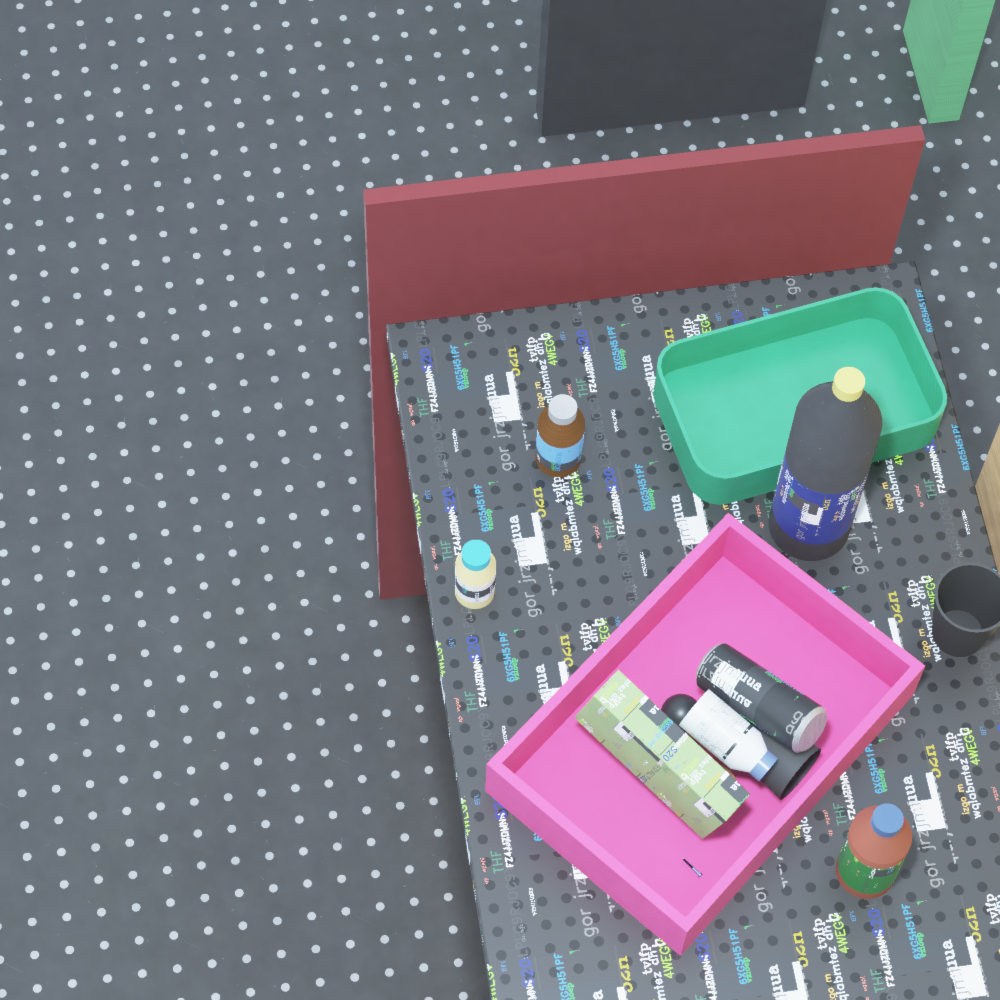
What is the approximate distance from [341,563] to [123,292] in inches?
22.32

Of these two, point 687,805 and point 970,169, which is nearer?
point 687,805

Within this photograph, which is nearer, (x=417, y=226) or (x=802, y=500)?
(x=802, y=500)

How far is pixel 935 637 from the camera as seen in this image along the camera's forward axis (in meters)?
2.791

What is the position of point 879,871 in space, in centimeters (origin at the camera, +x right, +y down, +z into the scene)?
(37.1, 36.3, 259.9)

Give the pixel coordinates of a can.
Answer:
(761, 697)

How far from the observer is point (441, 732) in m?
3.702

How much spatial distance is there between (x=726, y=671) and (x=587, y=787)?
0.624 ft

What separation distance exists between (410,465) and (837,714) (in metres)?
0.533

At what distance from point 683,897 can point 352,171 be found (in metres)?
1.775

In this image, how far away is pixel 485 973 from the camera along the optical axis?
3.544 m

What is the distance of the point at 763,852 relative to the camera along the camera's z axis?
264.0 centimetres

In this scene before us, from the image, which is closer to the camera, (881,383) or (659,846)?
(659,846)

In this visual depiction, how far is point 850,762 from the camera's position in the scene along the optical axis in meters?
2.724

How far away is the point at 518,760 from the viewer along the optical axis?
2697mm

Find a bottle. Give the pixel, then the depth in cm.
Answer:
(728, 736), 264.1 cm

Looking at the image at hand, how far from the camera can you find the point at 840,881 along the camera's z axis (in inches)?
105.29

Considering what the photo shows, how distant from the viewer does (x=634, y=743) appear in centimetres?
261.6

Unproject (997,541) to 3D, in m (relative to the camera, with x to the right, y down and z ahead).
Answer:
(0.660, 0.055, 3.525)
